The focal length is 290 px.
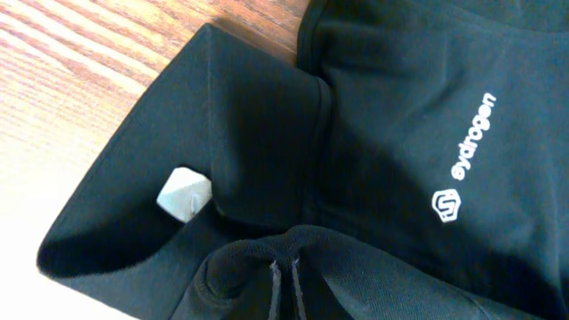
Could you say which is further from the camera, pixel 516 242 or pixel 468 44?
pixel 516 242

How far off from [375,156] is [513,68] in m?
0.114

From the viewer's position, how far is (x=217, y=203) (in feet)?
0.546

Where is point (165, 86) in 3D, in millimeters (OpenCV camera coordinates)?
(-68, -42, 163)

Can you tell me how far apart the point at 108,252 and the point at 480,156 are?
245mm

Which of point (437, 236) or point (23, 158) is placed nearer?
point (23, 158)

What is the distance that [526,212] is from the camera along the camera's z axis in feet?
0.682

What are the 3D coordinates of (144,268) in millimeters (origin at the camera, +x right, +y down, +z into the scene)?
(-77, 58, 155)

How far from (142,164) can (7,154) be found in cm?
7.6

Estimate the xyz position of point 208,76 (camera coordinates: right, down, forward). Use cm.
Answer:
(-4.3, -4.6, 15.7)

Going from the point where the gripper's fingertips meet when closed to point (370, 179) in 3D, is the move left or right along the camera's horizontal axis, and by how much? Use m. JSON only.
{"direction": "right", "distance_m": 0.056}

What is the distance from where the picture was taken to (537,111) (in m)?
0.199

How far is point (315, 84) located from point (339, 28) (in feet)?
0.127

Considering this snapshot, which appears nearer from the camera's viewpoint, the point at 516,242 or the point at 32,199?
the point at 32,199

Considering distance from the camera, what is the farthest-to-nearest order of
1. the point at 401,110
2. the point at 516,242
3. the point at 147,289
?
the point at 516,242
the point at 401,110
the point at 147,289

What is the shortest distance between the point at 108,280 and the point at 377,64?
0.653ft

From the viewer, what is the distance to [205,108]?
16.7cm

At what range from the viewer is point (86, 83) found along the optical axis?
164 millimetres

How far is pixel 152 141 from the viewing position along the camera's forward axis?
6.51 inches

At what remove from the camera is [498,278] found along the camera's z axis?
212mm

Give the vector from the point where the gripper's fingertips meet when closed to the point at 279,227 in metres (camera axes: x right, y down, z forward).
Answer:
(-0.003, 0.007, 0.080)

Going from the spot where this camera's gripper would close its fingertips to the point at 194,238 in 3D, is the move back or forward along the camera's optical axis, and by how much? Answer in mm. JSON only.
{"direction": "forward", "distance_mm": 67}

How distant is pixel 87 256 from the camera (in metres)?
0.157

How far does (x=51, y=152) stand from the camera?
0.543 feet

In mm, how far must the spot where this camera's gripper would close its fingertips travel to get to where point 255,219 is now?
77

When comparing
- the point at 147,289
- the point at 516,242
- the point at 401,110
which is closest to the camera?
the point at 147,289

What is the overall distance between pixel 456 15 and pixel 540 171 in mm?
125
